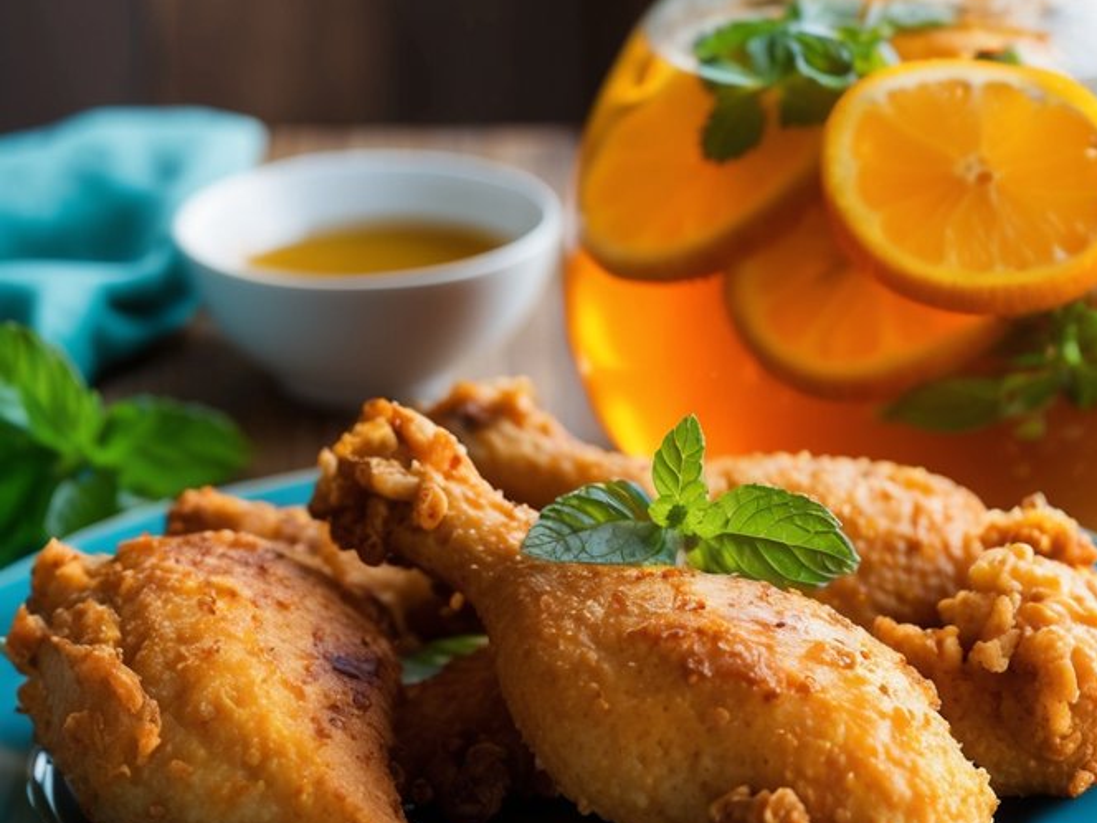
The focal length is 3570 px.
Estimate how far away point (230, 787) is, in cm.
62.5
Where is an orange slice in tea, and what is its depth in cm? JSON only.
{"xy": [980, 185], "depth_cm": 75.3}
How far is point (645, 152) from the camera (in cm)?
79.9
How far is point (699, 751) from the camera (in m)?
0.616
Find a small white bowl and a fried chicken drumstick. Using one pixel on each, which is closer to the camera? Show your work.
Small white bowl: at (379, 304), depth ≈ 86.0 cm
Fried chicken drumstick: at (916, 589), depth ≈ 67.9 cm
Compare the depths: 67.9 < 86.0
Closer to the camera: fried chicken drumstick
